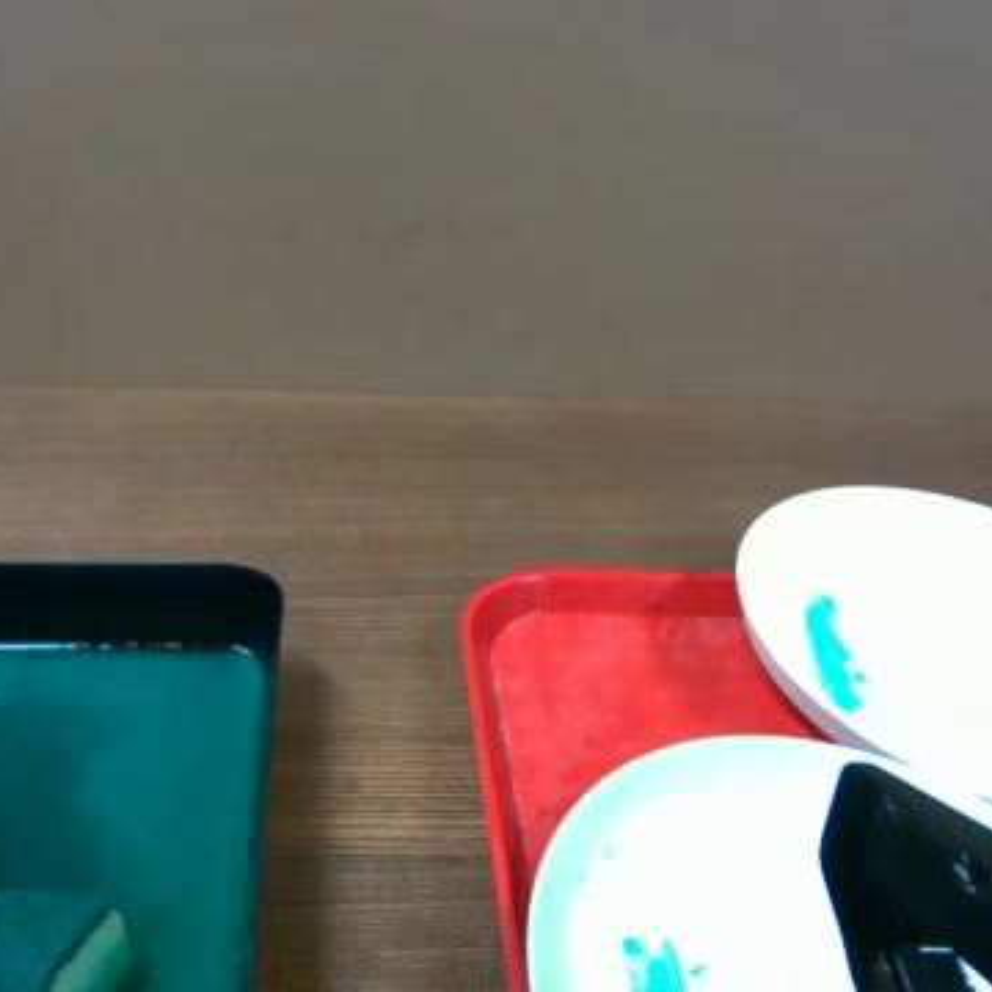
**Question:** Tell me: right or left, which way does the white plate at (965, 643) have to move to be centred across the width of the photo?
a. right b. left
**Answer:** b

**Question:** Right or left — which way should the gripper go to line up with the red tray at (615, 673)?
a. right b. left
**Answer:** a

